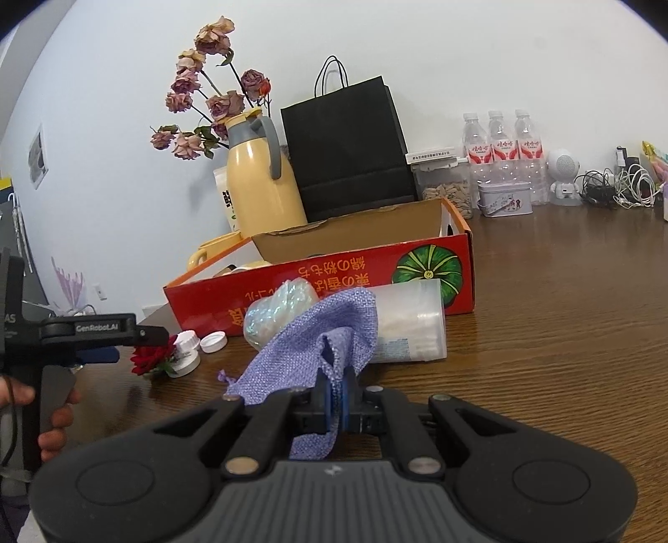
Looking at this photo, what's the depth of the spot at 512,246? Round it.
0.37m
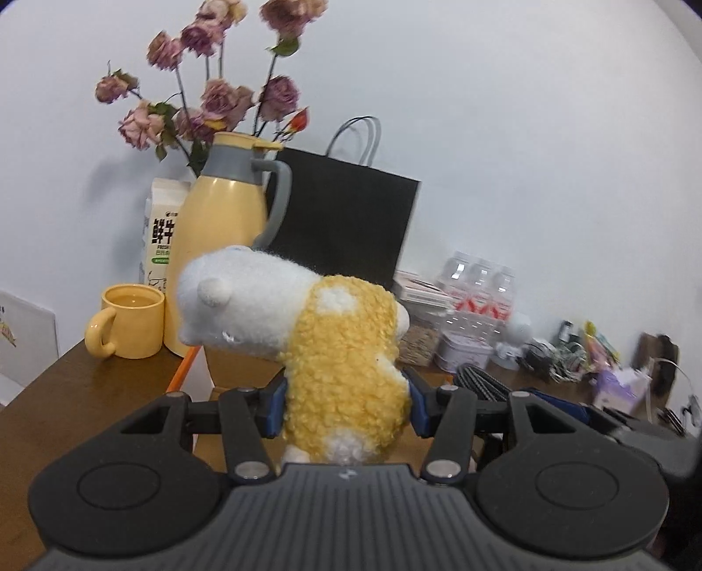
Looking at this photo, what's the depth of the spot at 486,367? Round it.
0.68m
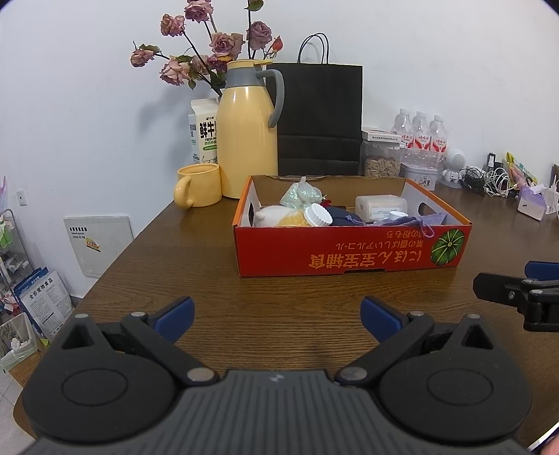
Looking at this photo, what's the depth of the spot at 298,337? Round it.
0.24m
